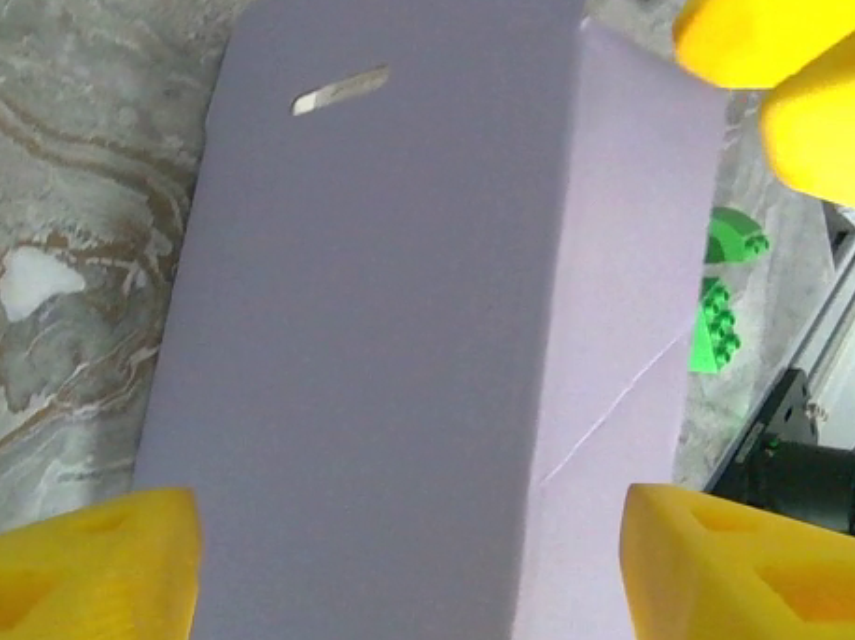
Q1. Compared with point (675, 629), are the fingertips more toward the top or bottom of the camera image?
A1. top

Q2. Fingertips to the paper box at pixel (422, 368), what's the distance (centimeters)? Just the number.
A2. 4.4

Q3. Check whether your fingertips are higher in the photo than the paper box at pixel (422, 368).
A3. no

